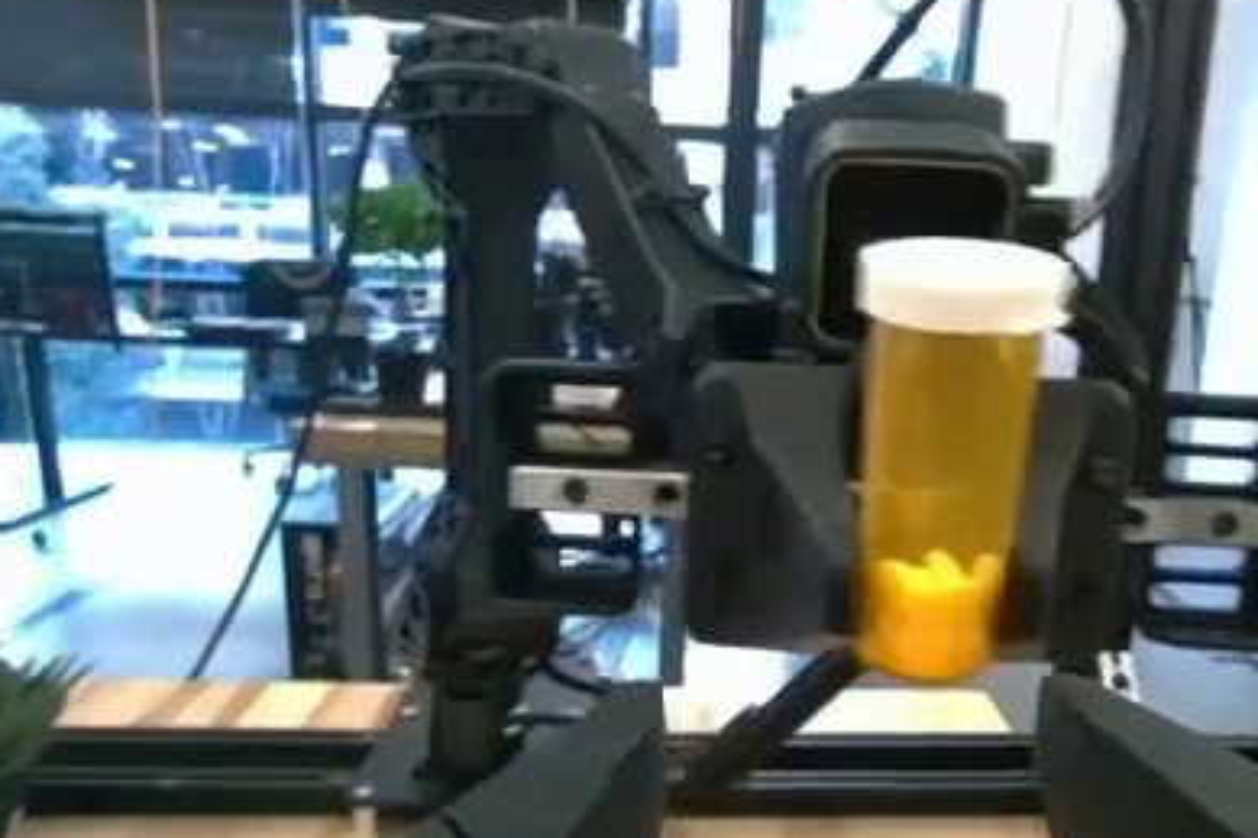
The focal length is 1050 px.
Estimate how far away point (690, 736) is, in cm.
67.5
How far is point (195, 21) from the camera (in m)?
3.566
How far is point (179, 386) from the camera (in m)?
3.964
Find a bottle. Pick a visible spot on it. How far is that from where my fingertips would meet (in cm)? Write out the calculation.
Where the fingertips would meet: at (848, 727), depth ≈ 11.0 cm
Bottle: at (952, 448), depth ≈ 14.0 cm
Forward = object depth - fingertip depth = 14.0 - 11.0 = 3.0 cm
Right of the fingertips ≈ 1.7 cm
Down from the fingertips ≈ -3.2 cm
Distance = sqrt(forward^2 + right^2 + down^2) = sqrt(3.0^2 + 1.7^2 + (-3.2)^2) = 4.7 cm
